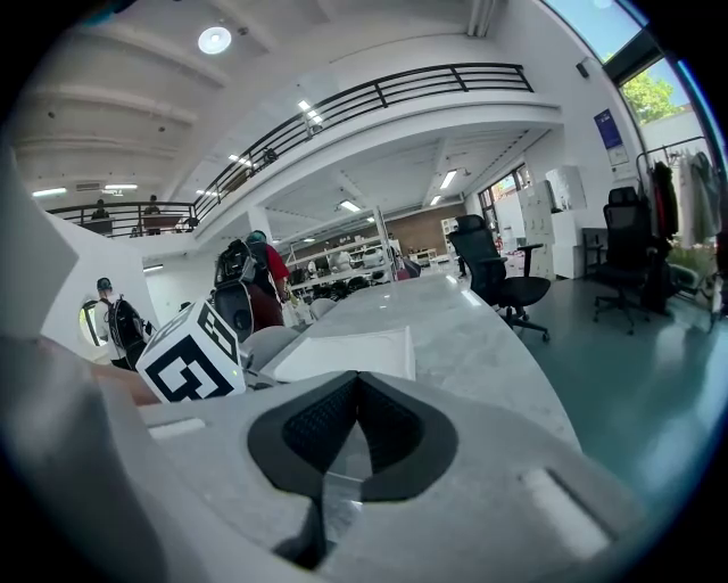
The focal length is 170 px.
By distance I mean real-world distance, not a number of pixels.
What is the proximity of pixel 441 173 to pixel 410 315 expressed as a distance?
4.476 m

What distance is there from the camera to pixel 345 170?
283.2 cm

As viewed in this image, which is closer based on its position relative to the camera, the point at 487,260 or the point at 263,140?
the point at 487,260

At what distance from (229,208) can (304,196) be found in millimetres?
1598

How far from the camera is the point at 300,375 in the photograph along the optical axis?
0.270 metres

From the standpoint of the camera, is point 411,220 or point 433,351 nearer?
point 433,351

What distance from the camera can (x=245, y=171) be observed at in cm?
275.7

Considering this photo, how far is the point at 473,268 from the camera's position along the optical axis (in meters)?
1.284

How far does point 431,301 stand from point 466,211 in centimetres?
515.9

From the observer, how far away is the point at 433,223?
468.5cm

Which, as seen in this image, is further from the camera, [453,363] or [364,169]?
[364,169]

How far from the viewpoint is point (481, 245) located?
4.475ft

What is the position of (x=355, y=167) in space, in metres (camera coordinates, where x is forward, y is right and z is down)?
(2.833, -0.148, -2.258)

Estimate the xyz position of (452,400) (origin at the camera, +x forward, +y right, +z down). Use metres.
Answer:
(0.068, 0.042, 0.053)

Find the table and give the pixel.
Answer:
(468, 343)

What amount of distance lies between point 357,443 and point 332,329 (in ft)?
1.504

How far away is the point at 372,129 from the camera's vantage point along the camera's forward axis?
1827mm

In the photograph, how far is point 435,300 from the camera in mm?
650
